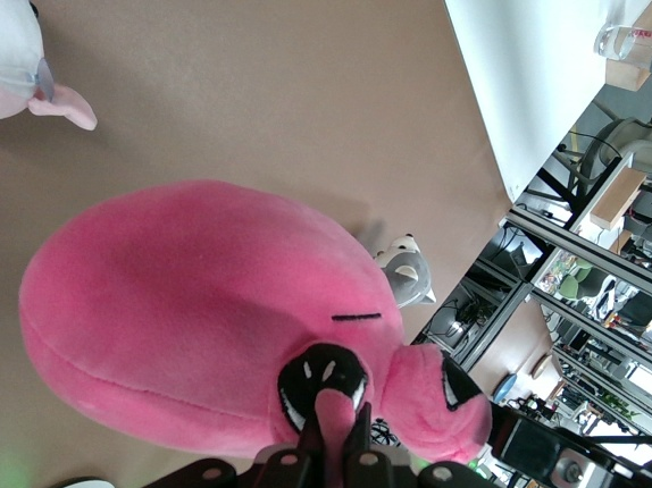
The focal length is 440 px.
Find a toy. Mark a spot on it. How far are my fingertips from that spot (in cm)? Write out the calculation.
Where the fingertips would meet: pixel (339, 443), depth ≈ 16.4 cm
Toy: pixel (192, 305), depth ≈ 16.6 cm
Ahead = object depth - fingertip depth = 16.6 - 16.4 = 0.2 cm
Right of the fingertips ≈ -5.6 cm
Down from the fingertips ≈ -5.1 cm
Total distance = √(ahead² + right² + down²) = √(0.2² + (-5.6)² + (-5.1)²) = 7.6 cm
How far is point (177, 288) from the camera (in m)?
0.167
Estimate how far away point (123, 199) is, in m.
0.180
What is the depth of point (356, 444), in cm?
13.0
